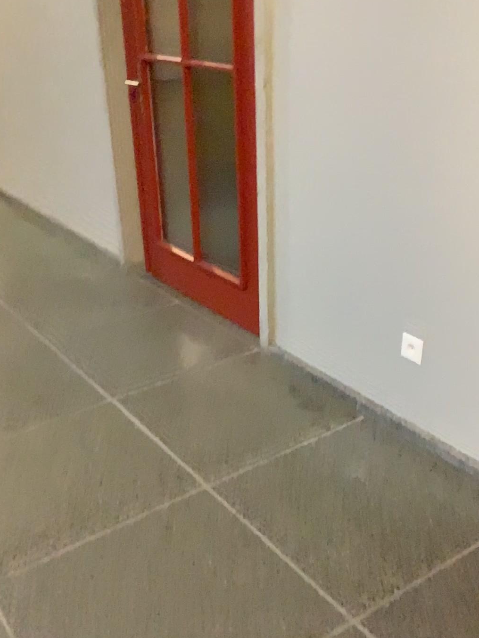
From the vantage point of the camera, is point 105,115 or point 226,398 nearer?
point 226,398

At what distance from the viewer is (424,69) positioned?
2.09 m

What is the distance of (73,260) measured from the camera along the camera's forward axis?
433cm

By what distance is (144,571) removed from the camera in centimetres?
200

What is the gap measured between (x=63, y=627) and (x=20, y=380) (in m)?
1.36

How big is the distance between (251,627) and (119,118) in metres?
2.64

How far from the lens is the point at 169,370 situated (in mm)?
3043

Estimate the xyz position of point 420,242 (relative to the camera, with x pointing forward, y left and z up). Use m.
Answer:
(2.27, -0.55, 0.23)

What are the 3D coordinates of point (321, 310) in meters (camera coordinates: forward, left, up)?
(2.76, -0.30, 0.03)

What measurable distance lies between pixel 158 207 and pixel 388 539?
2.32m

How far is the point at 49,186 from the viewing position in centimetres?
486

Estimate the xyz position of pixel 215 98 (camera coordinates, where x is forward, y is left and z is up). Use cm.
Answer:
(392, 12, 115)

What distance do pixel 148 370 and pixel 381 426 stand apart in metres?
1.00

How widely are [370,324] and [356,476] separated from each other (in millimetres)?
527

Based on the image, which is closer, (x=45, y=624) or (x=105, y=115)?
(x=45, y=624)

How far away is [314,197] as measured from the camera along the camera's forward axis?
8.63 ft

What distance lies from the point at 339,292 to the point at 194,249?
1.47 m

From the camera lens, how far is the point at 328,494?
7.48 feet

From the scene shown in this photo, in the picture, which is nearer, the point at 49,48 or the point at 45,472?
the point at 45,472

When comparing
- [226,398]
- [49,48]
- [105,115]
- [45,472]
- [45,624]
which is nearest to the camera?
[45,624]

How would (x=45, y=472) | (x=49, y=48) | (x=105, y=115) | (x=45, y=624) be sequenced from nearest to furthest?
1. (x=45, y=624)
2. (x=45, y=472)
3. (x=105, y=115)
4. (x=49, y=48)

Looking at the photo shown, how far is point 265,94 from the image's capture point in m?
2.68

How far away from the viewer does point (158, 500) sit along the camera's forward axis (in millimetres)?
2280
